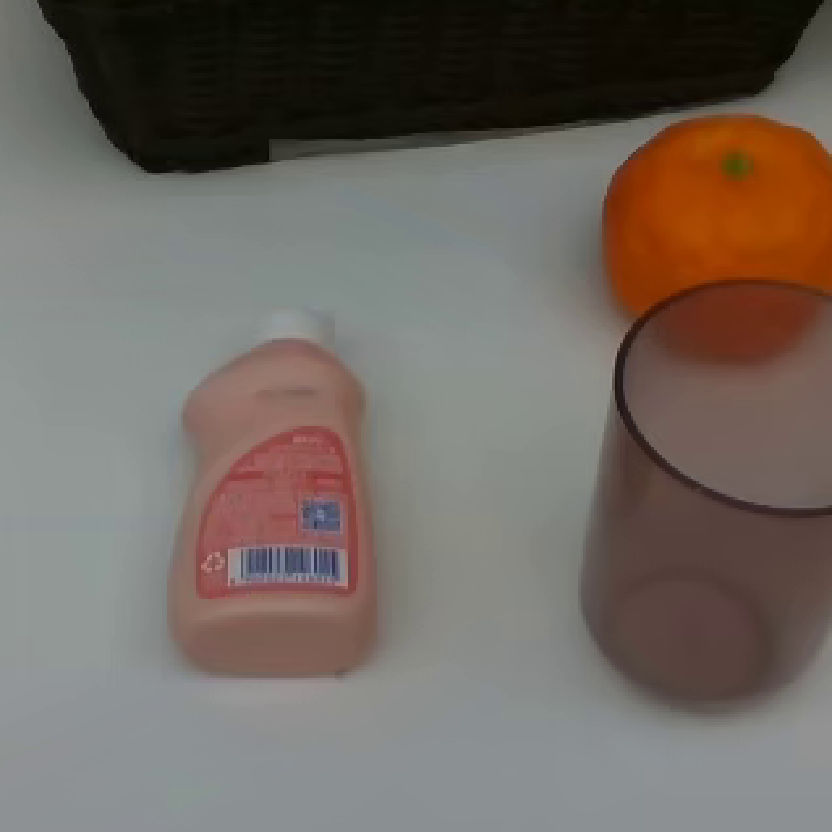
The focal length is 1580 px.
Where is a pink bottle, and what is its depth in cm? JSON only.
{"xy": [276, 532], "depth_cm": 41.0}
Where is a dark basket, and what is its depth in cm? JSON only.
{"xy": [467, 66], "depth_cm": 51.4}
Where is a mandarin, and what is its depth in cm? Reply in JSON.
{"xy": [728, 213], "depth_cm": 45.8}
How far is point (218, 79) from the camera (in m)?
0.496
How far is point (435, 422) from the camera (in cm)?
47.1
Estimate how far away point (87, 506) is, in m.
0.449
